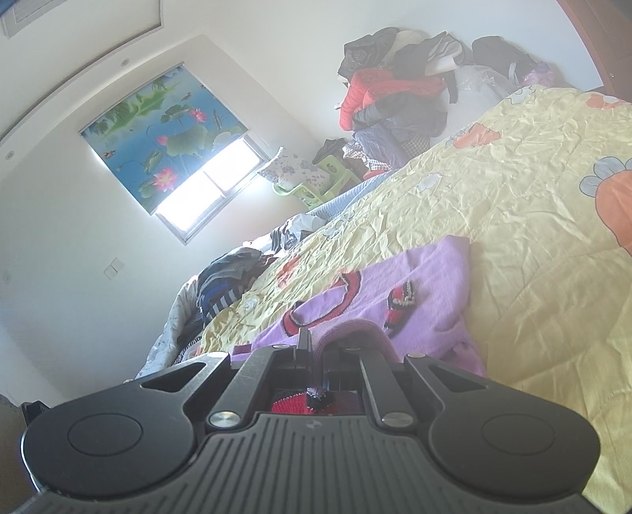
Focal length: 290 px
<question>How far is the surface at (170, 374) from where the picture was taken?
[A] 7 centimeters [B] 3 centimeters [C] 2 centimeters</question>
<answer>[A] 7 centimeters</answer>
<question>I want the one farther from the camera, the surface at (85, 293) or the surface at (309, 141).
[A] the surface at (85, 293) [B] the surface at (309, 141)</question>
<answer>[B] the surface at (309, 141)</answer>
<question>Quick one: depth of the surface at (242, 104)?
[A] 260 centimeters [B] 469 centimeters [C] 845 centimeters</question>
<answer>[A] 260 centimeters</answer>
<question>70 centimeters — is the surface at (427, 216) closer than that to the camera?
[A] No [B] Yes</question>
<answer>[B] Yes</answer>
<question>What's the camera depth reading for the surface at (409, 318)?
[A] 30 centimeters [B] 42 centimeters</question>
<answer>[A] 30 centimeters</answer>
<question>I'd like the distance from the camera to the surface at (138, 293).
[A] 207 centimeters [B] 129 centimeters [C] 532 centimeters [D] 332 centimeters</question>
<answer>[A] 207 centimeters</answer>
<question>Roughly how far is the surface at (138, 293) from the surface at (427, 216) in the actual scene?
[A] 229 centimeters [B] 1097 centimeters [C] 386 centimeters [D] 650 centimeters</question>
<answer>[A] 229 centimeters</answer>
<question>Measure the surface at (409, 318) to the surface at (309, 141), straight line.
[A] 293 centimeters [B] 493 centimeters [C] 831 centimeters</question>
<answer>[A] 293 centimeters</answer>
